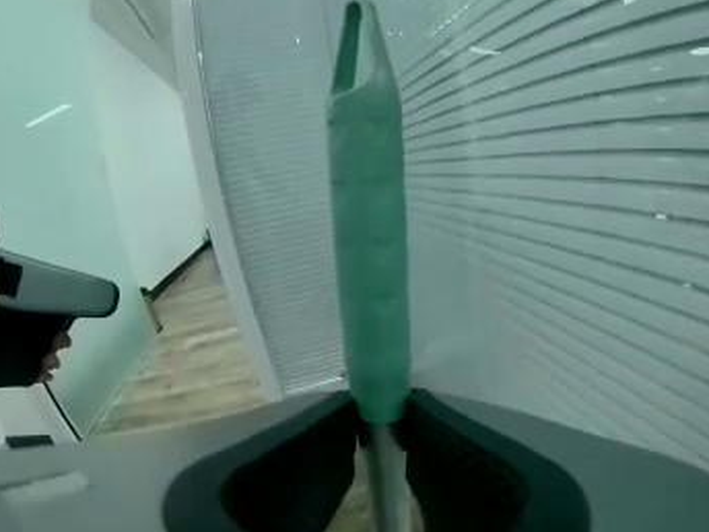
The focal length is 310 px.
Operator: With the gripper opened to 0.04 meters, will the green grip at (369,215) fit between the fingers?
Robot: Yes.
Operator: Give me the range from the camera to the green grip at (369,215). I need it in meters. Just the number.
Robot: 0.085
